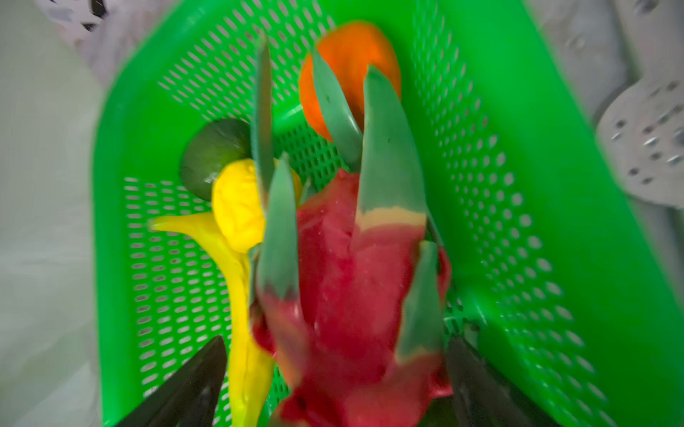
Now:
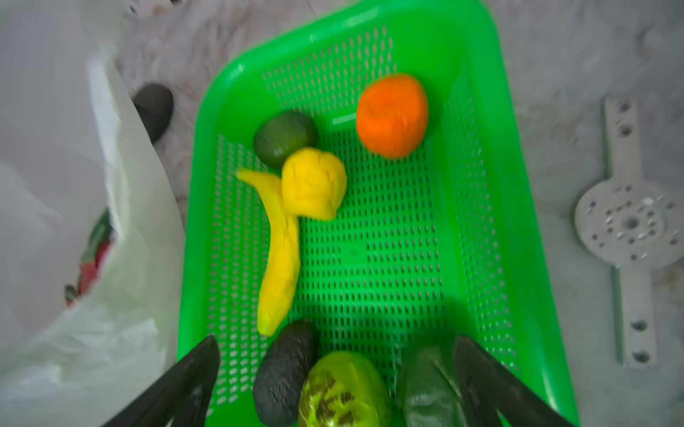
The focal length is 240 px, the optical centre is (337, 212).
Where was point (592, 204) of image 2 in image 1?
[620, 124]
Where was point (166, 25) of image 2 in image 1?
[86, 55]
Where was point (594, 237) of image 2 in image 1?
[633, 172]
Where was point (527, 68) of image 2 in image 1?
out of view
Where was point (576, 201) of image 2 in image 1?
[594, 127]
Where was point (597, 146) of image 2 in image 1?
[610, 39]
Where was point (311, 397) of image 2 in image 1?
out of view
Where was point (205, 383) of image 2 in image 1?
on the gripper
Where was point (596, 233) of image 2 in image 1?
[635, 165]
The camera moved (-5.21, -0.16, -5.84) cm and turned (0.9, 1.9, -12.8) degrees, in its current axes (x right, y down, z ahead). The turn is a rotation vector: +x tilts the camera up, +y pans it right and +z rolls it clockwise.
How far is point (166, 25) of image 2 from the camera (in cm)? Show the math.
In image 1: (86, 55)
Lens distortion: small, but non-square pixels can throw off triangulation
Estimated depth: about 47.5 cm
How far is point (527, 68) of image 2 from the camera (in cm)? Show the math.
In image 1: out of view, so can't triangulate
Estimated depth: about 22.9 cm
